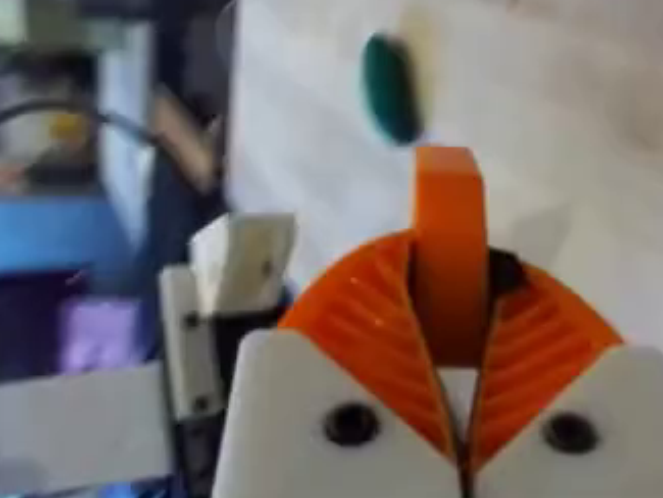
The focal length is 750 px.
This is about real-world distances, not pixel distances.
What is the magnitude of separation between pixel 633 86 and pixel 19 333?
77.84 inches

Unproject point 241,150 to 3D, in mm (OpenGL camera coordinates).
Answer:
(-110, 125, -962)

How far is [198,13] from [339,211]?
154.0 centimetres

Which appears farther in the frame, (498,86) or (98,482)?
(498,86)

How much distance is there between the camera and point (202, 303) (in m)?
0.377

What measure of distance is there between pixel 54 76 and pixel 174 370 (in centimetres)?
556.3

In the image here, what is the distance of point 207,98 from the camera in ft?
4.553

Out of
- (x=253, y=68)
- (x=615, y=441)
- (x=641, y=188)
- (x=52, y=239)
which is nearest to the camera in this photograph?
(x=615, y=441)

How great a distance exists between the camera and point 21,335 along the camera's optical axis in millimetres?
2063

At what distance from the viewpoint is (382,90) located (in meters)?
0.530

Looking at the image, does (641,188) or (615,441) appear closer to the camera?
(615,441)

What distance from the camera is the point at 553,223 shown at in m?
0.396

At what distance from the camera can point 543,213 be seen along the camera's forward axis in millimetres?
405

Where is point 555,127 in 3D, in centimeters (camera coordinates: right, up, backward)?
(12.1, 6.6, -39.1)

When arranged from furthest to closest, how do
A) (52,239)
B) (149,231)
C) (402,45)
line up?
(52,239) > (149,231) > (402,45)

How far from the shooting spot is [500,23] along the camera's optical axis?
43.2cm

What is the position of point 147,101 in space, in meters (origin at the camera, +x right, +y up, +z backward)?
(-0.528, 0.435, -2.286)

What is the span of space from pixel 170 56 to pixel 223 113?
0.995m

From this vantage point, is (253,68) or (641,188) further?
(253,68)

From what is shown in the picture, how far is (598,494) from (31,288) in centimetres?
206.3

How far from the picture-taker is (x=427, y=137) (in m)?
0.522

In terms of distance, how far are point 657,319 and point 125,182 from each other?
2555mm

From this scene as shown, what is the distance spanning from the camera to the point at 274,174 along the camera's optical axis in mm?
853
